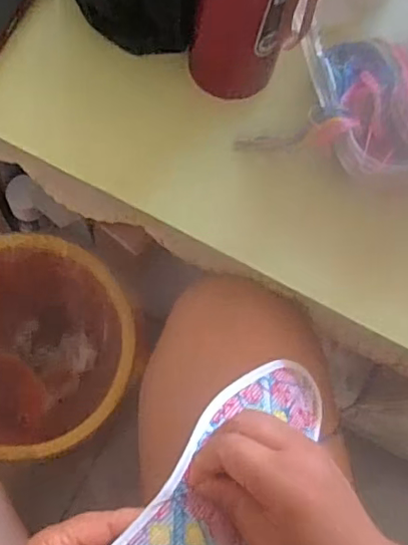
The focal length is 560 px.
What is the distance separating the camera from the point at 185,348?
1.471ft

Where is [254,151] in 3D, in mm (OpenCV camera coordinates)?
(36, -90, 446)

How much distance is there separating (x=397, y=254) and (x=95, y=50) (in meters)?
0.28

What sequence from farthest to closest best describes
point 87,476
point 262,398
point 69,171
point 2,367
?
point 87,476
point 2,367
point 69,171
point 262,398

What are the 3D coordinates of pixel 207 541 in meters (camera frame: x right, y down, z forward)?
(0.001, 0.162, 0.327)

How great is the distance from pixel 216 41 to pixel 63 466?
0.60m

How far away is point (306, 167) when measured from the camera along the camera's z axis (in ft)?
1.43

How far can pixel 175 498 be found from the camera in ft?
1.08

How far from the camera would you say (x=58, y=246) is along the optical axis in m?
0.63

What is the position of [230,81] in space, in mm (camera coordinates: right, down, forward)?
(17, -141, 444)

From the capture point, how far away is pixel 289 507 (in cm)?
29.4

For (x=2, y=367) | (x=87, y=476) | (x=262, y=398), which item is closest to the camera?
(x=262, y=398)

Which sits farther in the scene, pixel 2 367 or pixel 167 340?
pixel 2 367

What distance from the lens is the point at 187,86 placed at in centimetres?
46.7

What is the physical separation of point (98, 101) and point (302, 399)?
282 millimetres

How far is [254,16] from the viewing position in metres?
0.39

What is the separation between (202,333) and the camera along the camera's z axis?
17.19 inches

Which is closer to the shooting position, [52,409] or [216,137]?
[216,137]

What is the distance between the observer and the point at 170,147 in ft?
1.50

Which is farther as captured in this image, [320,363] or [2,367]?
[2,367]

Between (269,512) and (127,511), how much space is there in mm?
89

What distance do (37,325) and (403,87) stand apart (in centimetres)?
55.0

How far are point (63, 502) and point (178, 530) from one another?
508 mm
